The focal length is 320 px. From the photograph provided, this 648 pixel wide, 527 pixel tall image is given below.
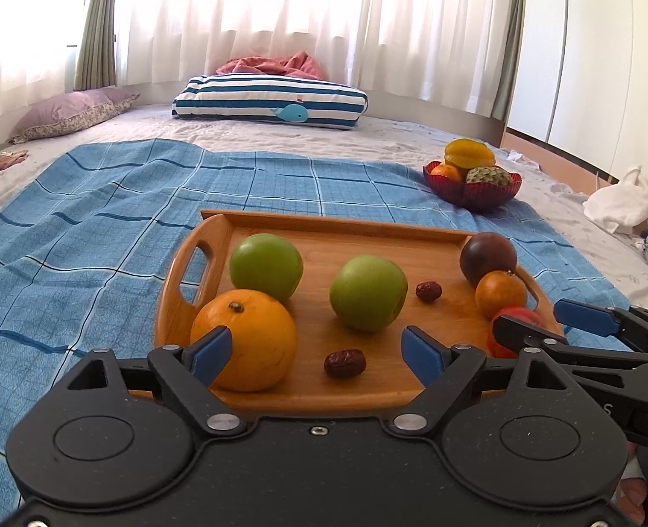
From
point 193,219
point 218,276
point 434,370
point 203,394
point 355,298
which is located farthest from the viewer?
point 193,219

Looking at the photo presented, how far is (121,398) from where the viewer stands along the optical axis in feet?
0.20

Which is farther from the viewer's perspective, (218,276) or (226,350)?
(218,276)

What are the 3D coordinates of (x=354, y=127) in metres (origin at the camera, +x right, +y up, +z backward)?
(0.115, 0.502, -1.106)

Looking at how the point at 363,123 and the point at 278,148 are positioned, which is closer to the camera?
the point at 278,148

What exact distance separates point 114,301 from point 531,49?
6.097 feet

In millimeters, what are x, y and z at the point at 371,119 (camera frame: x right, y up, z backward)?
(237, 707, -1446)

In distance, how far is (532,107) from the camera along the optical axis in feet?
3.85

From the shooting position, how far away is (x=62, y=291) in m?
0.22

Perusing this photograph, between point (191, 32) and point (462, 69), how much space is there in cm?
145.3

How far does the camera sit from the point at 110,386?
0.07 meters

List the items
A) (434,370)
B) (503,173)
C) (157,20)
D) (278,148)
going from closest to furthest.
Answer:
(434,370)
(503,173)
(278,148)
(157,20)

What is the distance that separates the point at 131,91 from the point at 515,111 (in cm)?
204.5

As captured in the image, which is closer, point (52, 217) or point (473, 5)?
point (52, 217)

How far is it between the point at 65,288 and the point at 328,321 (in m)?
0.25

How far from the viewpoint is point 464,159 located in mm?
575

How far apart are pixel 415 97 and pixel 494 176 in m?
1.22

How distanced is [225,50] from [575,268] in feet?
5.42

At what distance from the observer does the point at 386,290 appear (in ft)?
0.74

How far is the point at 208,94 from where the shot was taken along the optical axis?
3.157 feet

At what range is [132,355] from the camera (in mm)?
197

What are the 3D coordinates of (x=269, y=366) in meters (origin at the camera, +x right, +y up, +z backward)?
(-0.030, -0.058, -0.170)

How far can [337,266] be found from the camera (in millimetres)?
323
